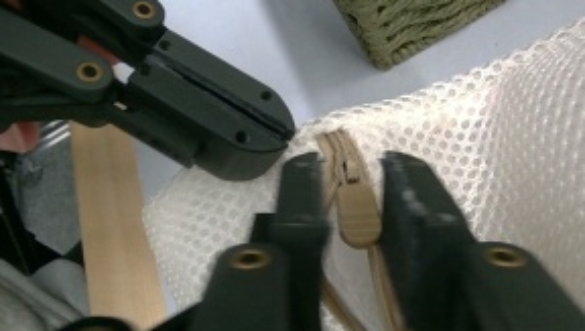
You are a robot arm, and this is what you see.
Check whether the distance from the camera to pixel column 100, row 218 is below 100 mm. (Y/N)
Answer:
N
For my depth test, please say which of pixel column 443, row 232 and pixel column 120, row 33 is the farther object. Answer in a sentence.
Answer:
Pixel column 120, row 33 is more distant.
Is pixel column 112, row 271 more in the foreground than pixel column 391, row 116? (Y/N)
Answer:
N
